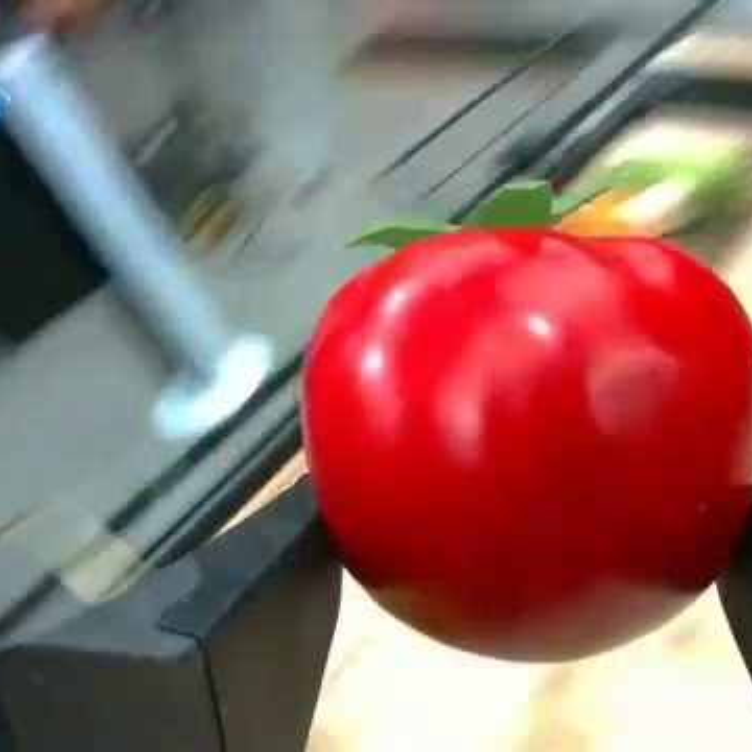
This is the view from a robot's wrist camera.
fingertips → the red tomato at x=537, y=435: 4 centimeters.
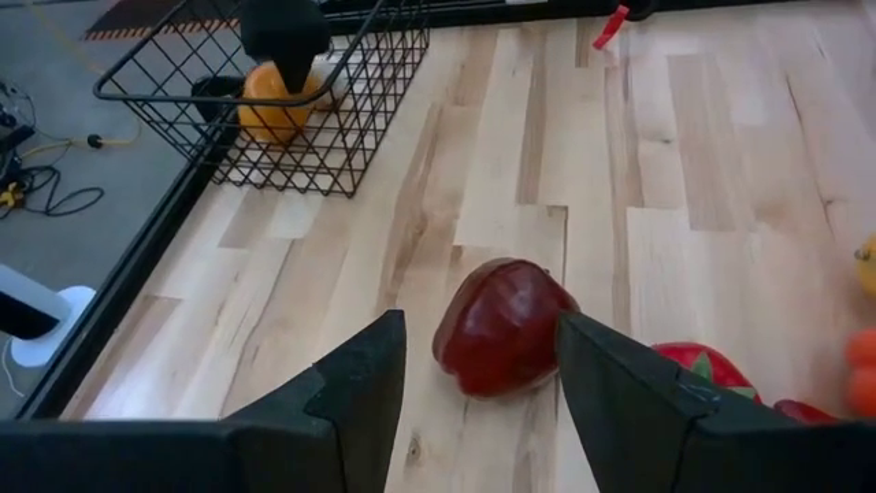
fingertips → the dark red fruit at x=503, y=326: 13 centimeters.
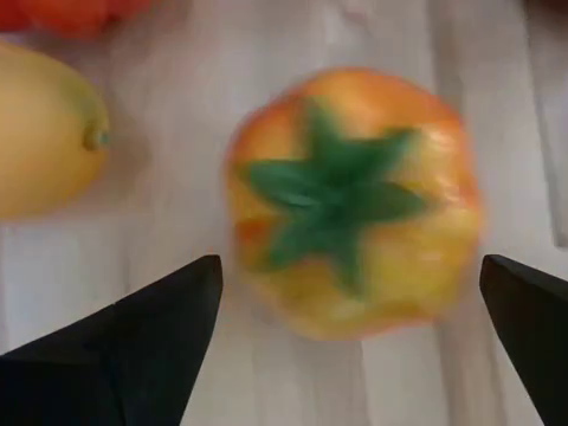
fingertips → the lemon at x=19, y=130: 10 centimeters.
